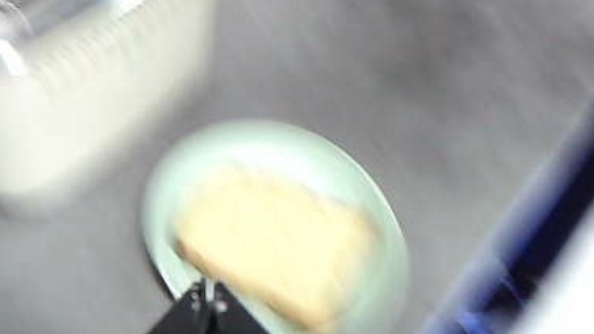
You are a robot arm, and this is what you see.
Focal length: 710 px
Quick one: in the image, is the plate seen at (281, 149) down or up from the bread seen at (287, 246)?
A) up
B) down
A)
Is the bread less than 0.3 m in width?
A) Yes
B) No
A)
